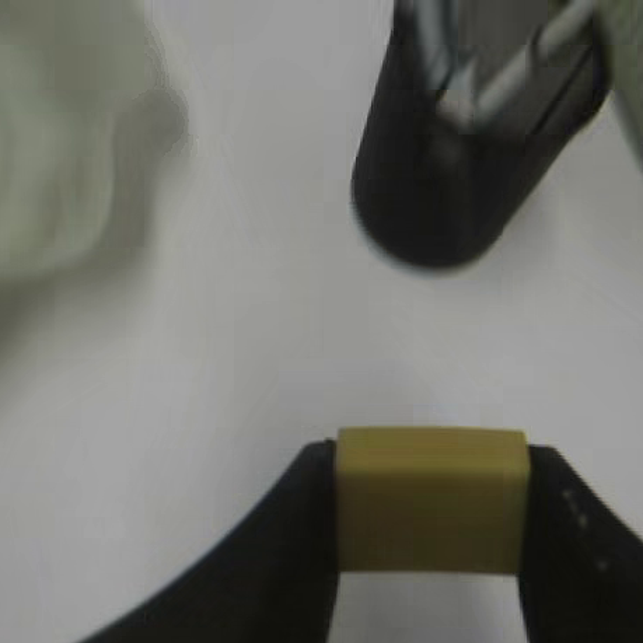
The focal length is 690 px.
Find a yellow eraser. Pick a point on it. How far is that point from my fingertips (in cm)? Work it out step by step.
Where the fingertips would meet: at (428, 516), depth ~ 12.0 cm
Yellow eraser: at (430, 520), depth ~ 10.7 cm
Forward = object depth - fingertip depth = 10.7 - 12.0 = -1.3 cm
Right of the fingertips ~ 0.0 cm
Down from the fingertips ~ -0.3 cm
Straight-line distance = sqrt(forward**2 + right**2 + down**2) = sqrt((-1.3)**2 + 0.0**2 + (-0.3)**2) = 1.3 cm
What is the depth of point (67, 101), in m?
0.294
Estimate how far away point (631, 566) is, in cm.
8.0
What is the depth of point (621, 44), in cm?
36.2
